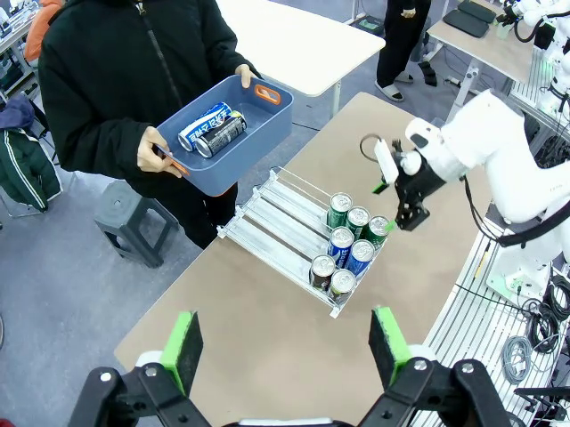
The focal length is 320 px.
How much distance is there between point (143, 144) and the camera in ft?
1.996

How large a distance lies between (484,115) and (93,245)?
2.152 meters

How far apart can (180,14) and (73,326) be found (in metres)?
1.805

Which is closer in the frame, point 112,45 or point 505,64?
point 112,45

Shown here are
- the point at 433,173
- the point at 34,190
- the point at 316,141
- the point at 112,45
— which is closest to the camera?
the point at 433,173

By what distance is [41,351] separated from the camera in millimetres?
1454

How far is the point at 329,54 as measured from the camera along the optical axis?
127.4 cm

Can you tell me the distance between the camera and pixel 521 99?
52.68 inches

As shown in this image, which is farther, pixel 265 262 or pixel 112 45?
pixel 265 262

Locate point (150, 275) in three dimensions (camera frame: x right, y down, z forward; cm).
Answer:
(-79.1, 35.2, 173.9)

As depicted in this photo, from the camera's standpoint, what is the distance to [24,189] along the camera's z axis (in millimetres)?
1596

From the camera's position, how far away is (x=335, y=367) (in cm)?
67.8

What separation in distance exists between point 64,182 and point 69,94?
2.024 meters

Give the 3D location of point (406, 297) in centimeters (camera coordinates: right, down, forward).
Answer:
(30.3, 20.8, 75.3)

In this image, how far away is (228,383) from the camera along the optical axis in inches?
26.21

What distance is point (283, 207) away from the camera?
884mm

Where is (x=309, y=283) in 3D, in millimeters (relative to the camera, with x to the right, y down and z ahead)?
(56, 166, 767)

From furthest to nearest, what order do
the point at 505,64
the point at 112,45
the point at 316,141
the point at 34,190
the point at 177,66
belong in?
1. the point at 34,190
2. the point at 505,64
3. the point at 316,141
4. the point at 177,66
5. the point at 112,45

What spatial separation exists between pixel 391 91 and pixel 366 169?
176.5 centimetres

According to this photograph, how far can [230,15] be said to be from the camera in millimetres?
1516

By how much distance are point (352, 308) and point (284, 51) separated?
3.638ft

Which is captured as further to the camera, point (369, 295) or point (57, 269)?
point (57, 269)

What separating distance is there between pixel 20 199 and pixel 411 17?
2.935 meters
